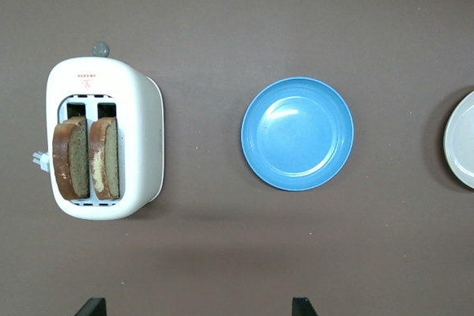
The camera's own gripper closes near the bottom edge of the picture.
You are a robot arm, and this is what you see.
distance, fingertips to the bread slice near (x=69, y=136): 11.6 inches
